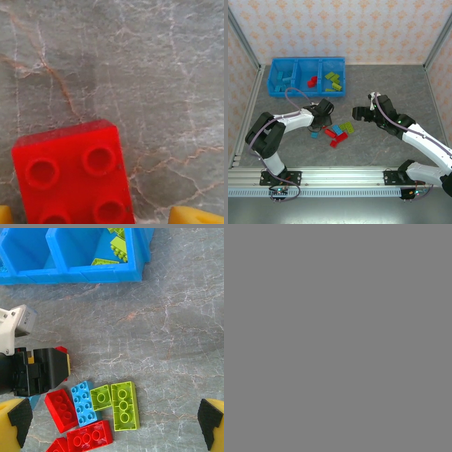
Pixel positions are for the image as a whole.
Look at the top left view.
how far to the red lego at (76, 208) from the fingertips Around 1.5 cm.
